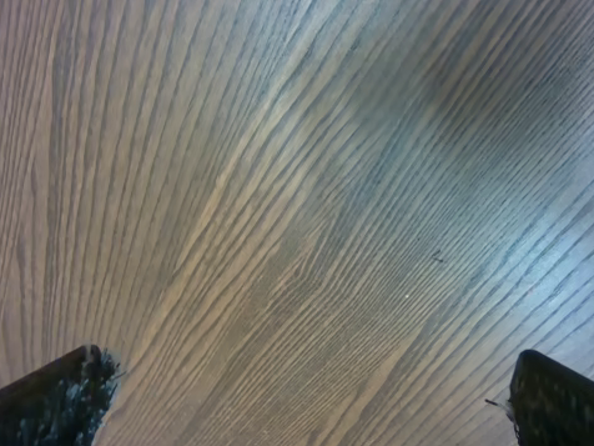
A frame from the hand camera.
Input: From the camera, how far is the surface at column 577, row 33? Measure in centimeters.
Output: 17.8 cm
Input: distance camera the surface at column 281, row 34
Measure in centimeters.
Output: 21.2 cm
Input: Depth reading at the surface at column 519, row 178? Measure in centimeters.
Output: 21.3 cm
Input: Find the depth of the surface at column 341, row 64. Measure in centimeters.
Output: 21.1 cm
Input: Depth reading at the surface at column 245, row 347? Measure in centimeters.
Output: 32.1 cm
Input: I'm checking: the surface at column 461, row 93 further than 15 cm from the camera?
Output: Yes
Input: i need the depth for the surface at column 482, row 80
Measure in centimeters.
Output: 19.7 cm
